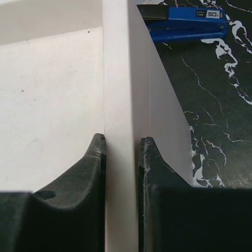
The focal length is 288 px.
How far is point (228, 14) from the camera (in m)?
0.447
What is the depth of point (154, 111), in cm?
18.1
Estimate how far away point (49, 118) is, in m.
0.182
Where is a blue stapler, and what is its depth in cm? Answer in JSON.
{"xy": [188, 17], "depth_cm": 41.8}
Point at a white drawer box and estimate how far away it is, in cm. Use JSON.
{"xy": [115, 47], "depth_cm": 14.4}
